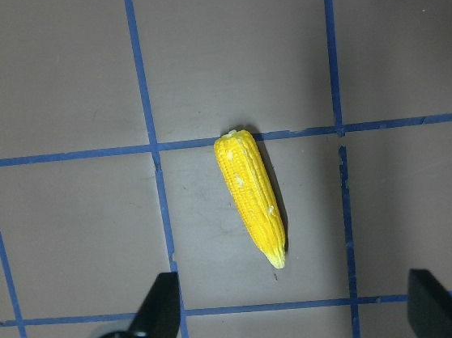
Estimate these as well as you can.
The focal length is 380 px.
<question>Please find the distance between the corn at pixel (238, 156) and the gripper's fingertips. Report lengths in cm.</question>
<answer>27.3</answer>
